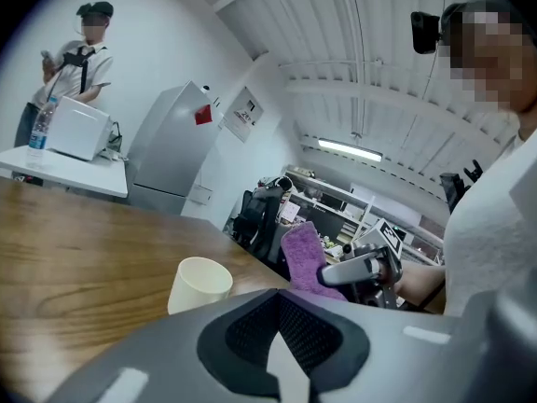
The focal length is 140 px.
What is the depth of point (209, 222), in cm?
72.6
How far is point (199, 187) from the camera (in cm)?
165.4
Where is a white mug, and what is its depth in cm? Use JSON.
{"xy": [193, 293], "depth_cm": 15.3}
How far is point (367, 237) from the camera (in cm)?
22.4
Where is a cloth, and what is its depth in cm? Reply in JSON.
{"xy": [301, 244], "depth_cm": 17.5}
